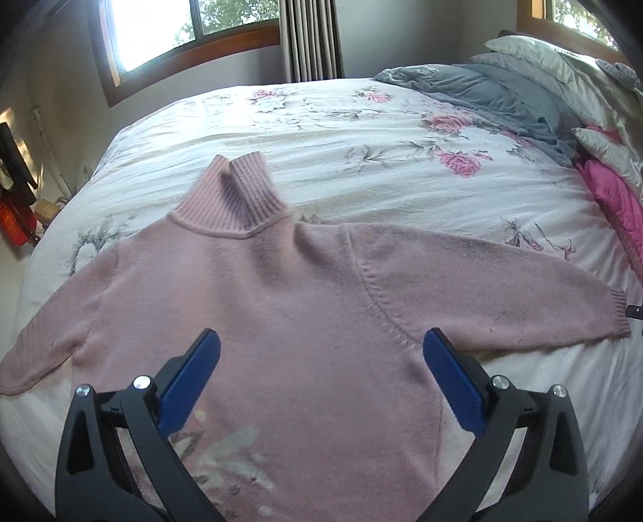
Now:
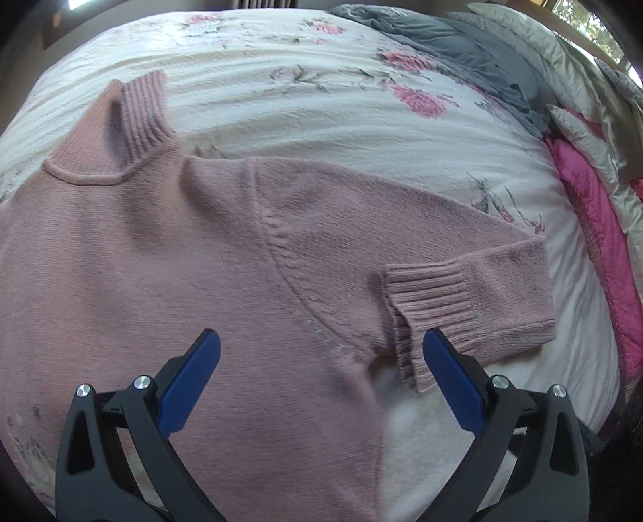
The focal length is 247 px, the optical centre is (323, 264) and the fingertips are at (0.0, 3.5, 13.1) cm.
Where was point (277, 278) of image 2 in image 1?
[370, 303]
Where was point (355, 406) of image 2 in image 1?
[424, 387]
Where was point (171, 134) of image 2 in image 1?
[285, 206]
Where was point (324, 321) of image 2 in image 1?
[402, 328]
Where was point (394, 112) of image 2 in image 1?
[441, 177]
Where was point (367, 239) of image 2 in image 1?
[429, 276]
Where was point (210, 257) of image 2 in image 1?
[322, 290]
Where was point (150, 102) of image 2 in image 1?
[260, 178]
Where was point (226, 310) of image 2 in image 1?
[334, 324]
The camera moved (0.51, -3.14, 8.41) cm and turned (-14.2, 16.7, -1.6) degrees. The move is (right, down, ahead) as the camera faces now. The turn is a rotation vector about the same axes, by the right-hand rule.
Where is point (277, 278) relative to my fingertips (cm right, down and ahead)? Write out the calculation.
Same point in image 1: (370, 303)
Lens distortion: small
With the camera's turn undone = (370, 303) rotated by (14.2, -16.7, 1.6) degrees = (297, 241)
Parallax in y = 241 - 278 = -37 px
Pixels from centre = 241 - 264 = -23 px
Depth = (focal length * move down - pixels from centre * move ahead) / parallax = (247 * (-3.14) - (-23) * 8.41) / (-37) = (-775.58 - (-193.43)) / (-37) = -582.15 / (-37) = 15.7 cm
Right of the camera = (x - centre x) * depth / focal length = (277 - 323) * 15.7 / 247 = -2.9 cm
Down from the camera = (y - centre y) * depth / focal length = (278 - 264) * 15.7 / 247 = 0.9 cm
From the fingertips = (right, down, depth) - fingertips = (-2.9, 0.9, 15.7) - (0.0, 3.5, 13.1) = (-2.9, -2.6, 2.6) cm
Between the fingers? no
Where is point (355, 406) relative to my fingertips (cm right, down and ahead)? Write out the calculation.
Same point in image 1: (424, 387)
Lens distortion: noticeable, but triangulation still works here
With the camera's turn undone = (424, 387) rotated by (14.2, -16.7, 1.6) degrees = (340, 314)
Parallax in y = 314 - 406 = -92 px
Pixels from centre = 314 - 264 = 50 px
Depth = (focal length * move down - pixels from centre * move ahead) / parallax = (247 * (-3.14) - 50 * 8.41) / (-92) = (-775.58 - 420.5) / (-92) = -1196.08 / (-92) = 13.0 cm
Right of the camera ~ 1.9 cm
Down from the camera ~ 8.6 cm
From the fingertips = (right, down, depth) - fingertips = (1.9, 8.6, 13.0) - (0.0, 3.5, 13.1) = (1.9, 5.1, -0.1) cm
Between the fingers? no
